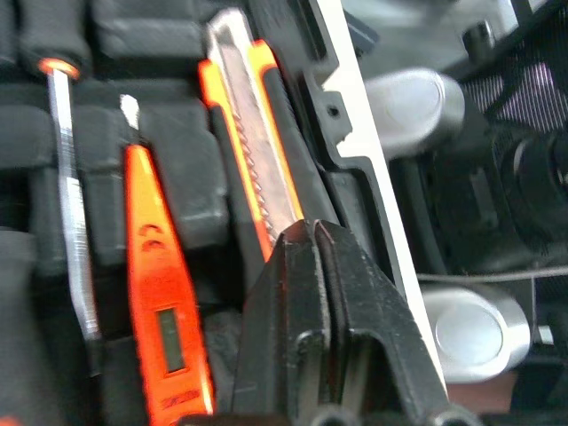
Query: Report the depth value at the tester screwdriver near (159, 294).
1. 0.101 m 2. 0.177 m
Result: 1. 0.101 m
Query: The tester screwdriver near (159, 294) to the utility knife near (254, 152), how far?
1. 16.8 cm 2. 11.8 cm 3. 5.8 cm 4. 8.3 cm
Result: 3. 5.8 cm
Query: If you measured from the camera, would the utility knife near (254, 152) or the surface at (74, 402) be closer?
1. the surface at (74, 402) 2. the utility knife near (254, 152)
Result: 1. the surface at (74, 402)
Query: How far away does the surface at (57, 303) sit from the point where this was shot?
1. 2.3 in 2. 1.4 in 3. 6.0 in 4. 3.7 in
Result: 4. 3.7 in
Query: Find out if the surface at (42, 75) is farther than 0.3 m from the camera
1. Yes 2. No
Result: 2. No
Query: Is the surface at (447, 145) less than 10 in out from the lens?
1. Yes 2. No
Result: 2. No
